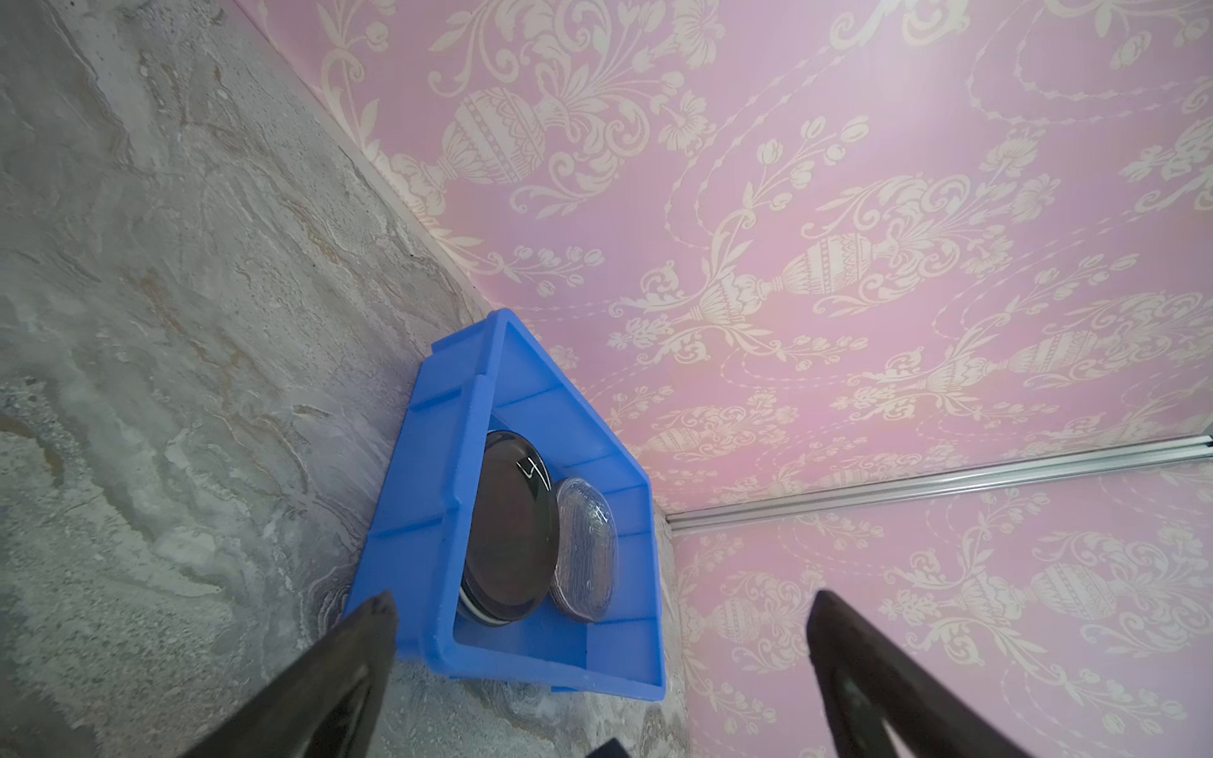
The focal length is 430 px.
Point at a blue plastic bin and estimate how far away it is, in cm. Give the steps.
Location: (490, 383)
Edges: (502, 679), (542, 348)
Size in pixels = sqrt((542 - 502)^2 + (679 - 348)^2) = 333 px
True size: about 24.0 cm
Distance = focal length * true size / size in pixels = 430 * 24.0 / 333 = 31.0 cm
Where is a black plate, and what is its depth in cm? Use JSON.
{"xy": [515, 517], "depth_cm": 39.8}
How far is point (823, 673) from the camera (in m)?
0.089
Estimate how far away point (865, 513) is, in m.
0.898
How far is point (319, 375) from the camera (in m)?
0.296
